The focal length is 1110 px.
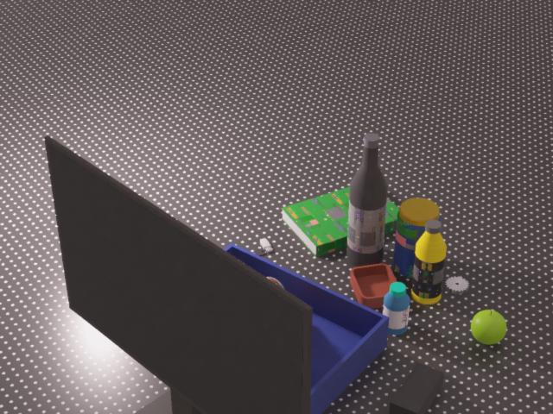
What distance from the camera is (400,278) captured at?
2287 mm

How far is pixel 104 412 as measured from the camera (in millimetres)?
1983

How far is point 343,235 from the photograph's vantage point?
2359 millimetres

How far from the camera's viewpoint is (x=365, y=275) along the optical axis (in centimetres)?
228.6

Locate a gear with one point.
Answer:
(456,285)

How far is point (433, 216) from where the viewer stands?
7.232 ft

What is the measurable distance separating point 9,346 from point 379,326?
2.328ft

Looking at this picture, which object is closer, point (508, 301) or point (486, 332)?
point (486, 332)

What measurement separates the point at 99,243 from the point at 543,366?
868 millimetres

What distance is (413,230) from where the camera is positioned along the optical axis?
7.242 ft

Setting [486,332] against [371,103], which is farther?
[371,103]

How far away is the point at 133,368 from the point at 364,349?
0.433 m

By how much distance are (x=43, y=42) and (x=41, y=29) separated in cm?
8.3

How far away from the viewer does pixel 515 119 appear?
9.166 feet

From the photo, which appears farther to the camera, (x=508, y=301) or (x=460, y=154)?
(x=460, y=154)

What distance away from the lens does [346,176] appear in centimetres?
258.9

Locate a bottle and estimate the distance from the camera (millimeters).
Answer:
(397, 308), 2107 millimeters

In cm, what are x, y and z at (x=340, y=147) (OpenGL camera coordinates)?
(15.4, 14.4, -268.8)

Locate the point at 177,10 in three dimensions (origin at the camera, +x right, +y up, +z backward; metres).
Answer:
(-0.295, 0.586, -3.297)
